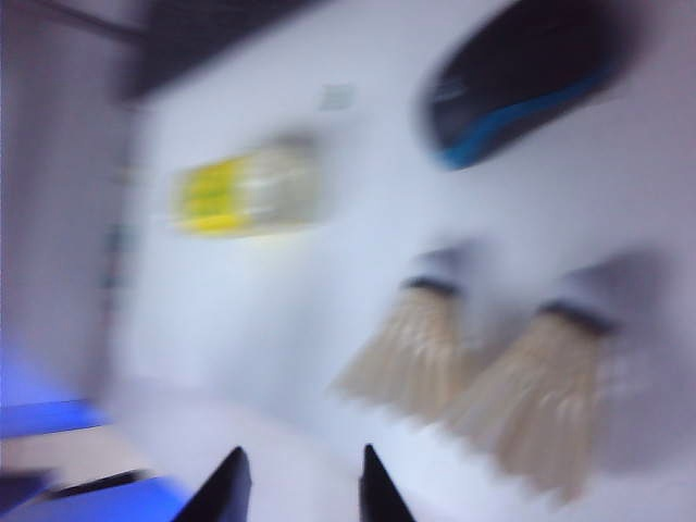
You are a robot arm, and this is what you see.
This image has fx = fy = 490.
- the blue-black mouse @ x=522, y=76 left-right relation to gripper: right
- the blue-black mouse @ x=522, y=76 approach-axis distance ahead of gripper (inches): 6.5
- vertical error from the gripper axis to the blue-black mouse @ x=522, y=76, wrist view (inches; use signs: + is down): -1.4
